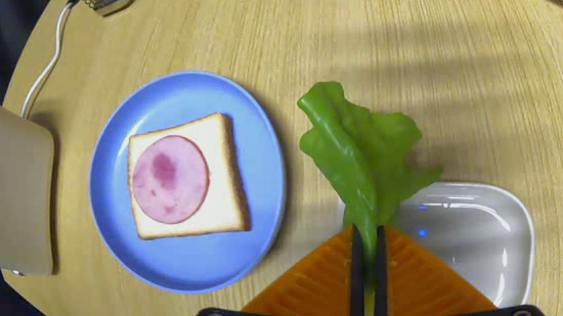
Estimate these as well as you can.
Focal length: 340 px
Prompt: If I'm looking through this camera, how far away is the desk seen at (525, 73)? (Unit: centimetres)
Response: 21.3 centimetres or so.

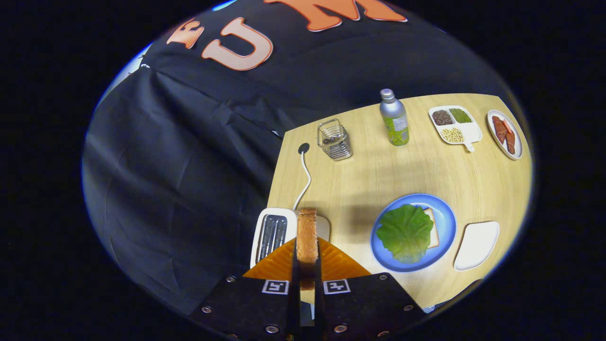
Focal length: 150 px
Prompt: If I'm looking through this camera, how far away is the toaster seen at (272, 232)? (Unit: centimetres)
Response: 32.2 centimetres or so.

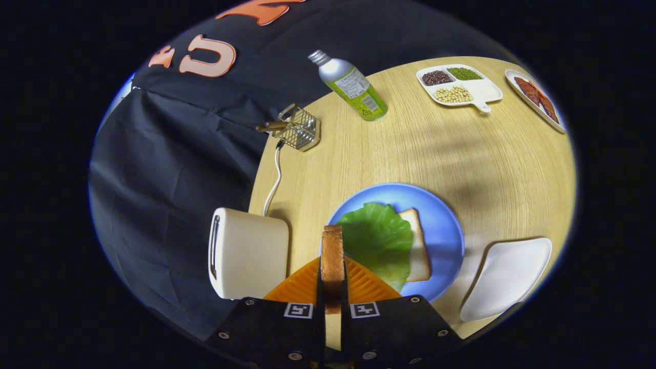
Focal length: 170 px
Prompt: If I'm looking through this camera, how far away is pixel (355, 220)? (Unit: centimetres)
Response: 23.7 centimetres or so.

